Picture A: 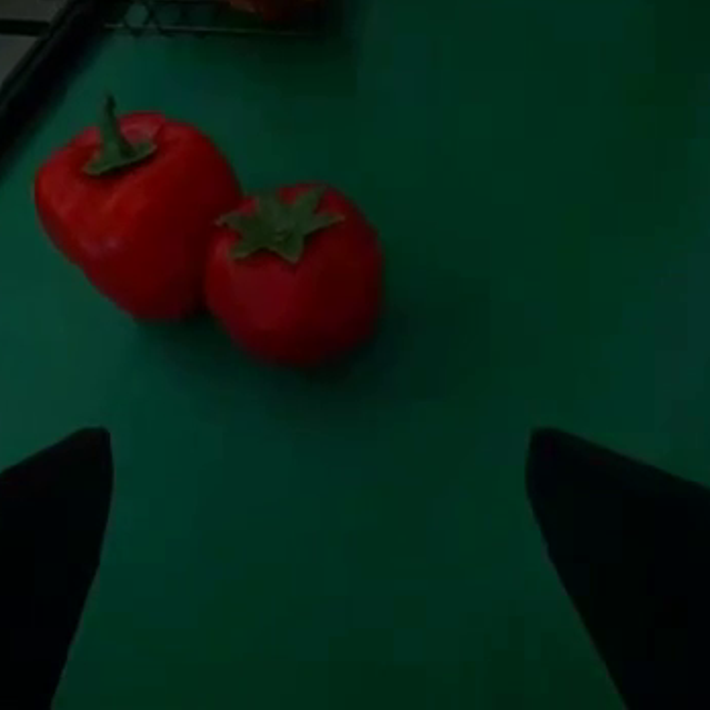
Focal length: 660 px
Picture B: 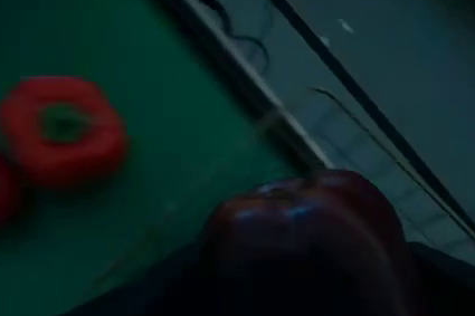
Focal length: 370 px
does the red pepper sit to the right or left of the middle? left
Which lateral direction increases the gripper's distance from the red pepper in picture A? right
